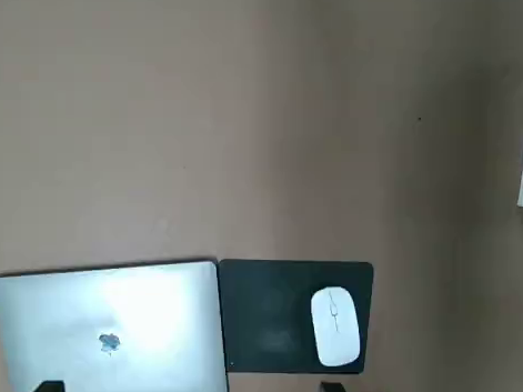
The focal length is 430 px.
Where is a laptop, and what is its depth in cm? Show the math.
Location: (131, 339)
Edges: (5, 349), (221, 332)
Apparent size = √((221 − 5)² + (349 − 332)²) = 217 px
Actual size ≈ 30.7 cm
Depth = focal length × actual size ÷ apparent size = 430 × 30.7 ÷ 217 = 60.8 cm
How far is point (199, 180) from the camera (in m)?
0.557
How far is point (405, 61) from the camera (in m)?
0.524
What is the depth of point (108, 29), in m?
0.520
